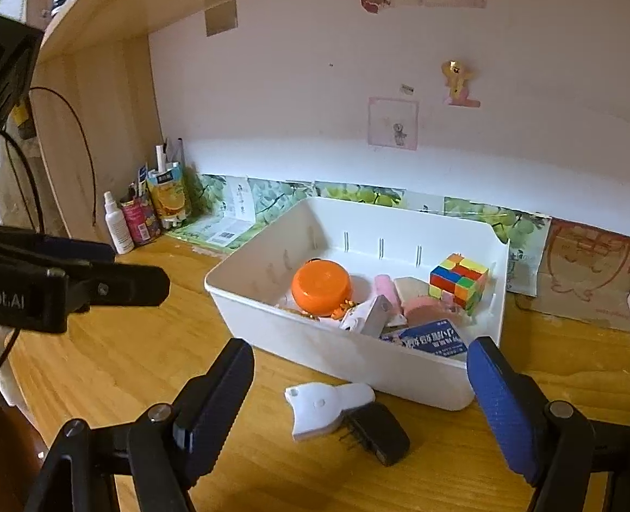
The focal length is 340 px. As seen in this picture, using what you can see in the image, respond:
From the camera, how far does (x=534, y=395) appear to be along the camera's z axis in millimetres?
72

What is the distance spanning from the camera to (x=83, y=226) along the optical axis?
0.575m

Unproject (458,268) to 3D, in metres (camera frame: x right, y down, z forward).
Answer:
(0.173, 0.016, 0.380)

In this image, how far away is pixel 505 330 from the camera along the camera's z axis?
35.2 cm

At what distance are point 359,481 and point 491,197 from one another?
382 millimetres

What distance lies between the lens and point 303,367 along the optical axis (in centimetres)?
35.8

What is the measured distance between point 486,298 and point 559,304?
0.110 m

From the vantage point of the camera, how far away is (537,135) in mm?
330

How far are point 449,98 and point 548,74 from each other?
0.136 meters

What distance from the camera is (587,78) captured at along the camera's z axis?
0.256 metres

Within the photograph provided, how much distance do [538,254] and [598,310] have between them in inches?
4.90

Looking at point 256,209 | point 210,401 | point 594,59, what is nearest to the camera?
point 210,401

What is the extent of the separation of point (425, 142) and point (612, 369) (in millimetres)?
386

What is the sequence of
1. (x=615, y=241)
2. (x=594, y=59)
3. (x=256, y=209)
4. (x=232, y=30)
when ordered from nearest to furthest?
(x=594, y=59)
(x=615, y=241)
(x=232, y=30)
(x=256, y=209)

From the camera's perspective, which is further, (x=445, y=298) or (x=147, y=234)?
(x=147, y=234)

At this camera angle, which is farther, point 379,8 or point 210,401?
point 379,8

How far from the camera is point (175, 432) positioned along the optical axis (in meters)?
0.071

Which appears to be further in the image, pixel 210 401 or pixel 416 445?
pixel 416 445

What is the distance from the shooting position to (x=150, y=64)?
609 mm

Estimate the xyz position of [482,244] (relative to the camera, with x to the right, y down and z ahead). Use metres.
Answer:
(0.227, -0.015, 0.415)

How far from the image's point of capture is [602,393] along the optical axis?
24.0 centimetres

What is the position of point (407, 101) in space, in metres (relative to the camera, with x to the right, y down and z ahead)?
(0.119, -0.208, 0.404)

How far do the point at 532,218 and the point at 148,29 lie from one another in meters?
0.795
